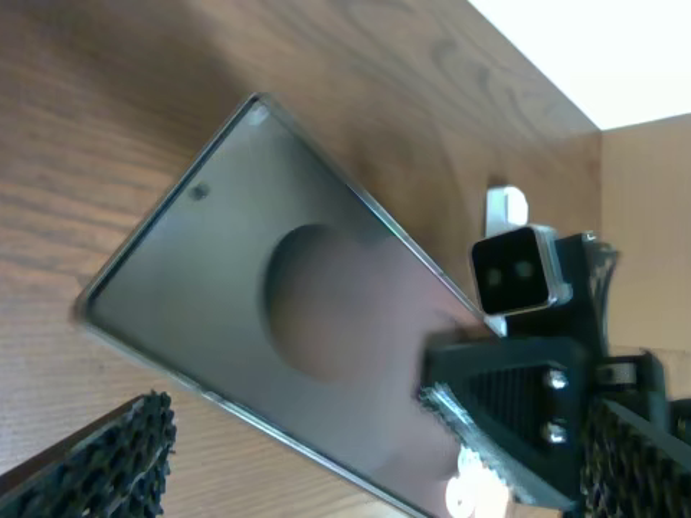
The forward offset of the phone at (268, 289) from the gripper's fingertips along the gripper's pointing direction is 3.6 cm.
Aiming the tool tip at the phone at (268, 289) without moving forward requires 3.1 cm to the left and 1.1 cm up.
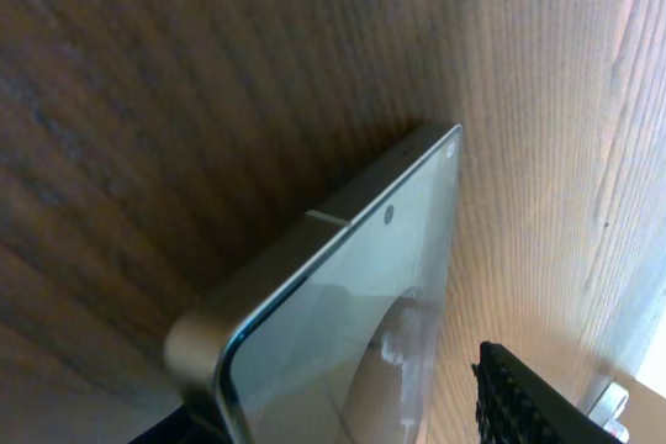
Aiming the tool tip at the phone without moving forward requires 1.7 cm to the left and 1.2 cm up.
